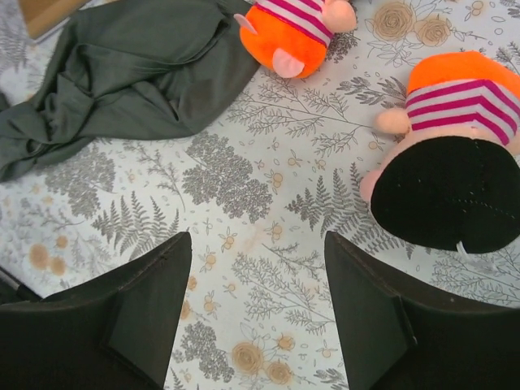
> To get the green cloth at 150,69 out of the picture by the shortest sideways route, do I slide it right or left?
left
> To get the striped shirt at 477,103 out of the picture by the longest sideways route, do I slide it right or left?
left
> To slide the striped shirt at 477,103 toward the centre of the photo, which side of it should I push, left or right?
right
